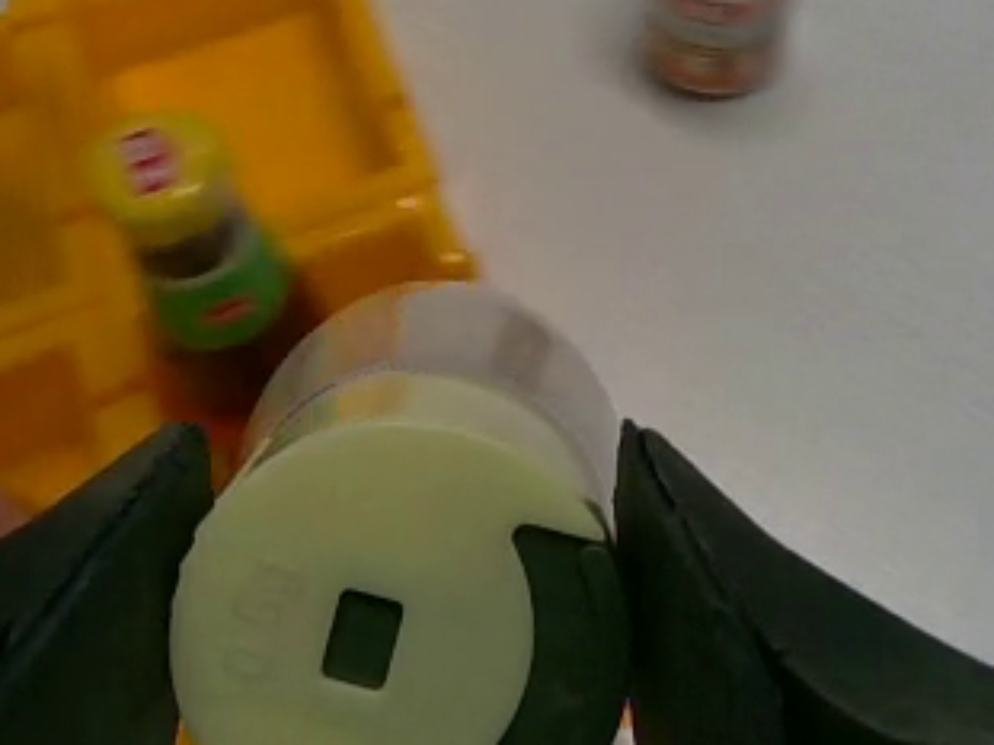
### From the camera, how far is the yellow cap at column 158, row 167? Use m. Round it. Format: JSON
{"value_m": 0.30}

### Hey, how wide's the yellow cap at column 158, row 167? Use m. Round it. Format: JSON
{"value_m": 0.03}

